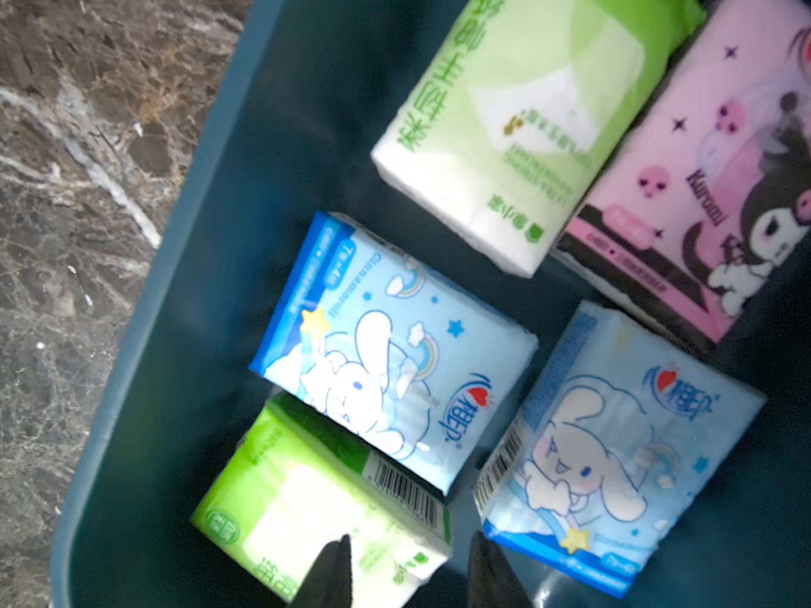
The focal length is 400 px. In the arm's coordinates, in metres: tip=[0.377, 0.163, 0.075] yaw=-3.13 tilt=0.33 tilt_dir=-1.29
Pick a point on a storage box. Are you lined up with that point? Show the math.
Storage box: pixel (257, 141)
Spot straight below the gripper: (415, 486)
Offset right in the image ≈ -0.032 m
Offset up in the image ≈ 0.086 m
Image right, in the arm's axes = (cos(yaw), sin(yaw)) = (cos(-3.13), sin(-3.13)) = (-1.000, -0.012)
Image up, in the arm's axes = (-sin(yaw), cos(yaw)) = (0.012, -1.000)
Move = offset right × image right + offset up × image up = -0.032 × (-1.000, -0.012) + 0.086 × (0.012, -1.000) = (0.033, -0.086) m
Target = tip + move = (0.377, 0.163) + (0.033, -0.086) = (0.410, 0.077) m
Length of the move = √(0.033² + (-0.086)²) = 0.092 m
Lined up (within 0.02 m)? 0.092 ≥ 0.02, so no
